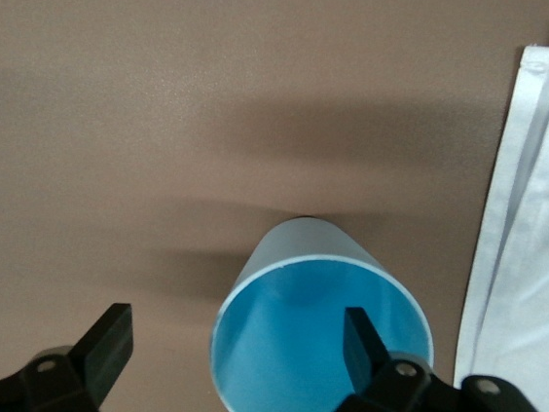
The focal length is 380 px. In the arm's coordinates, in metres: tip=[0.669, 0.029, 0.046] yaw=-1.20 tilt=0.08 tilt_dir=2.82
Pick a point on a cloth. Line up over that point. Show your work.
Cloth: at (515, 328)
Going straight down, the gripper lands at: (238, 325)
Error right in the picture ≈ 0.150 m
Error up in the picture ≈ -0.028 m
Picture right, in the arm's axes = (cos(yaw), sin(yaw)) = (cos(-1.20), sin(-1.20)) = (0.362, -0.932)
Picture up, in the arm's axes = (-sin(yaw), cos(yaw)) = (0.932, 0.362)
Move = error right × picture right + error up × picture up = 0.150 × (0.362, -0.932) + (-0.028) × (0.932, 0.362) = (0.028, -0.150) m
Target = tip + move = (0.669, 0.029) + (0.028, -0.150) = (0.697, -0.121) m
Length of the move = √(0.028² + (-0.150)²) = 0.153 m
Lined up already (within 0.02 m)? 0.153 ≥ 0.02, so no
